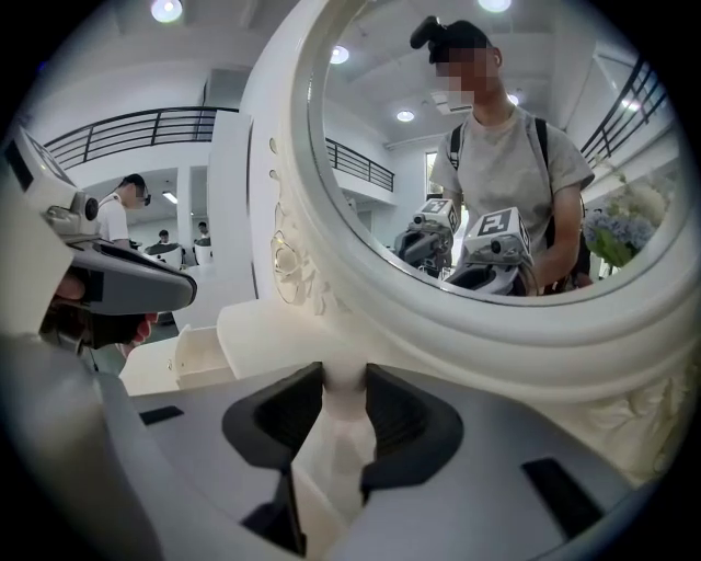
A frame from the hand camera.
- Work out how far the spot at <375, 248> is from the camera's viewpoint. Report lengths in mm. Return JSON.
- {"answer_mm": 166}
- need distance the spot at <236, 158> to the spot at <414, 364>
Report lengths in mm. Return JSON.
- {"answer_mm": 1352}
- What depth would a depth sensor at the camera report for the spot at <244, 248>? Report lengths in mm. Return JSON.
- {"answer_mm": 999}
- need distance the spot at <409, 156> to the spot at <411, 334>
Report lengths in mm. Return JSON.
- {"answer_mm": 6219}
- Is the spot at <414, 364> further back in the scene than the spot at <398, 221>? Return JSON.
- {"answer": false}
